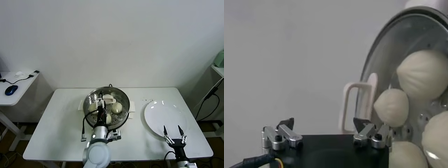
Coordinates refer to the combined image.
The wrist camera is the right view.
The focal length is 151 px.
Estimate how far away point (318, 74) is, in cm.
56.3
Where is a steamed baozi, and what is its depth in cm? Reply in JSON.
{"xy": [424, 74], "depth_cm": 20.5}
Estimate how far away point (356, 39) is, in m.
0.549
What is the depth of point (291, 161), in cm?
13.3
